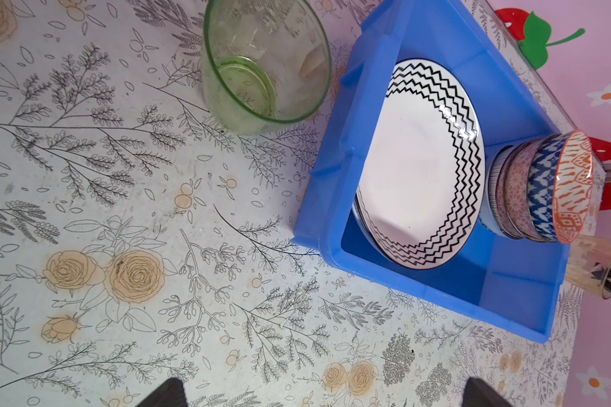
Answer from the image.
side offset from the fingertips to the blue plastic bin @ column 499, row 282 = right: 10.6 in
side offset from the fingertips to the zigzag-rimmed plate @ column 419, row 194 = right: 4.7 in
gripper approach distance the zigzag-rimmed plate @ column 419, row 194 = 10.6 in
the blue plastic bin @ column 499, row 282 along-axis offset from the gripper tips = 11.5 in
